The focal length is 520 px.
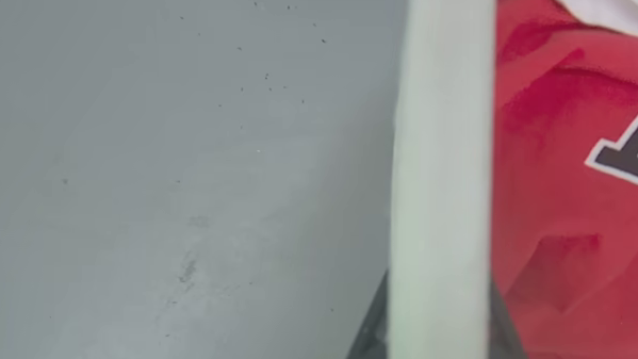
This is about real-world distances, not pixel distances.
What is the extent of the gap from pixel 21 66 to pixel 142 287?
194 mm

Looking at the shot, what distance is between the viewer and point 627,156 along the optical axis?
16.4 cm

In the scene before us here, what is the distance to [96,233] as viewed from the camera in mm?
454

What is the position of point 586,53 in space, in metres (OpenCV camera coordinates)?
(0.091, -0.045, 0.171)

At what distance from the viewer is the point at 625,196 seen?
160 mm

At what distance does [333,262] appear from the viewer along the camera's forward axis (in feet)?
1.469

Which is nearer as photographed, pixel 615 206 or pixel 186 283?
pixel 615 206

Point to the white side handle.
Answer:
[442,141]

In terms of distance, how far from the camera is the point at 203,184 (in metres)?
0.458

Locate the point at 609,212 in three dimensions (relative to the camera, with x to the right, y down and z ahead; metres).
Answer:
(0.096, 0.010, 0.159)

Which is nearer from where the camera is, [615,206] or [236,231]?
[615,206]

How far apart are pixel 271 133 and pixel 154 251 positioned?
0.430 feet

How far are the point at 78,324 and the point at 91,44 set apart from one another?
21.9 cm

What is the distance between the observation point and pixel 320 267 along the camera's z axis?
450mm

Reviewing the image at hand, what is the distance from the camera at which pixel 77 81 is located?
473 mm

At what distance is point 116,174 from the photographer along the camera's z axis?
0.462 meters

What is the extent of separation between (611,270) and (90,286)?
15.70 inches

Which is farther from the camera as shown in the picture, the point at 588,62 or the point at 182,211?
the point at 182,211
